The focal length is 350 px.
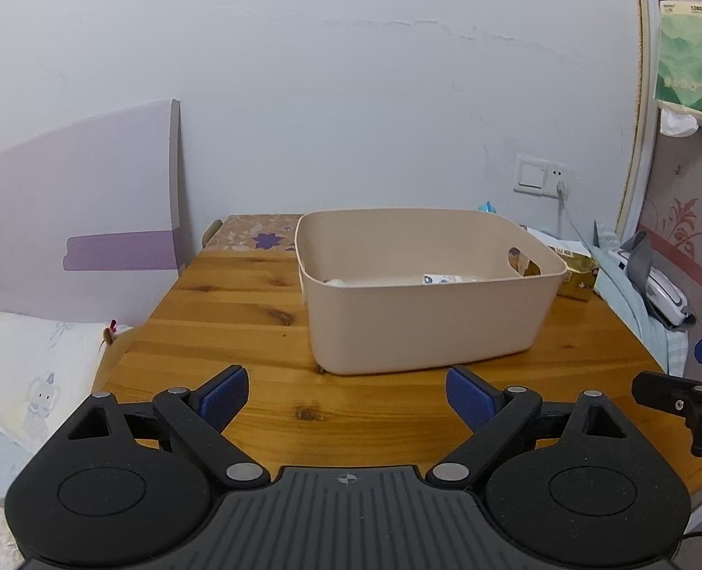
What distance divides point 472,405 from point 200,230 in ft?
2.69

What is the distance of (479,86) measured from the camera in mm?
646

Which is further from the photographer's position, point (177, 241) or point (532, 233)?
point (177, 241)

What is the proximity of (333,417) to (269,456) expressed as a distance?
7.2 cm

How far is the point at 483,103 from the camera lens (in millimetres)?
665

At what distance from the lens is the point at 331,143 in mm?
712

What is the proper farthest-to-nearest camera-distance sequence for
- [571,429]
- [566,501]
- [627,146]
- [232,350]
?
1. [627,146]
2. [232,350]
3. [571,429]
4. [566,501]

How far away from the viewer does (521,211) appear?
31.34 inches

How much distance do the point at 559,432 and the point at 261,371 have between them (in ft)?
1.06

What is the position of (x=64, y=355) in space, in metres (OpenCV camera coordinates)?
(-0.733, 0.179, 0.661)

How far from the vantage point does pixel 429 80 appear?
25.35 inches

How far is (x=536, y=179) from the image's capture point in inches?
29.55

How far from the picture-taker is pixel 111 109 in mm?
622

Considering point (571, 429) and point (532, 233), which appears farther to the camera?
point (532, 233)

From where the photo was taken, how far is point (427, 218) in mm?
483

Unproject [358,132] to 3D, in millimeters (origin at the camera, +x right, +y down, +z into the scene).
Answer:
(17, -326, 701)

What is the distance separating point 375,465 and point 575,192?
0.86m

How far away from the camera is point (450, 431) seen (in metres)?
0.30

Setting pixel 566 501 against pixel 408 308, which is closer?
pixel 566 501

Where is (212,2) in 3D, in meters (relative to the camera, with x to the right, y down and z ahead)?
(-0.298, -0.613, 0.529)

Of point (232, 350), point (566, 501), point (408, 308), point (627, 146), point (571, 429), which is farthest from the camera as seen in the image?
point (627, 146)

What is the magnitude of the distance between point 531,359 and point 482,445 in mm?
372

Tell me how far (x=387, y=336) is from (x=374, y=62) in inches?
23.38
